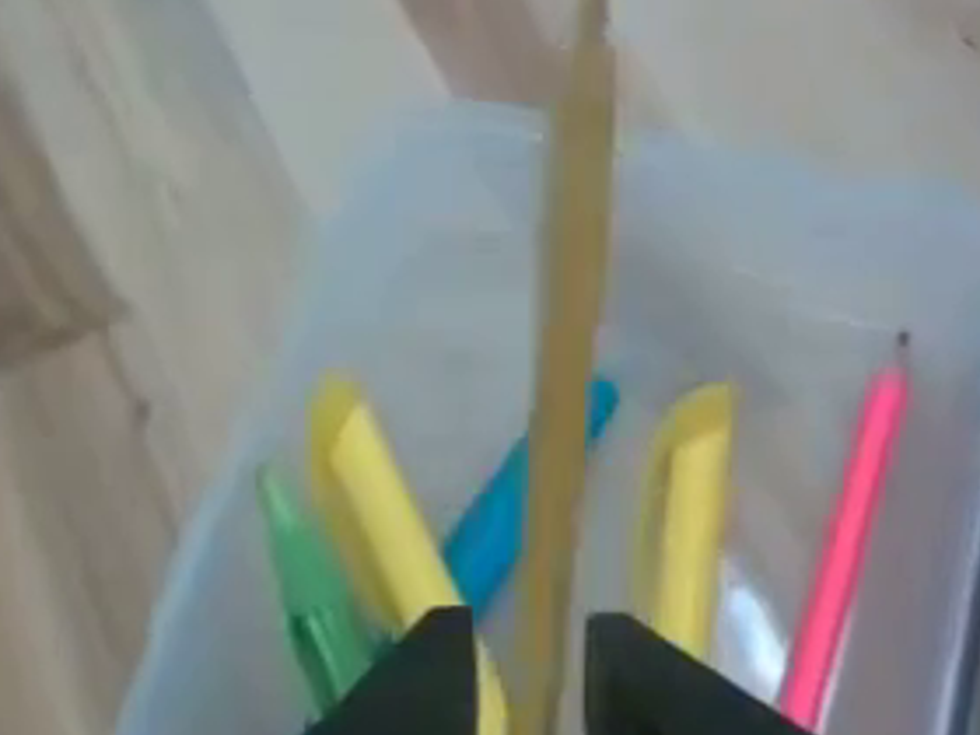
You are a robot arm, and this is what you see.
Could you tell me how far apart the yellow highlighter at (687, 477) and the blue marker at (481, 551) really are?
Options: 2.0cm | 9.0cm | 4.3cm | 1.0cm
4.3cm
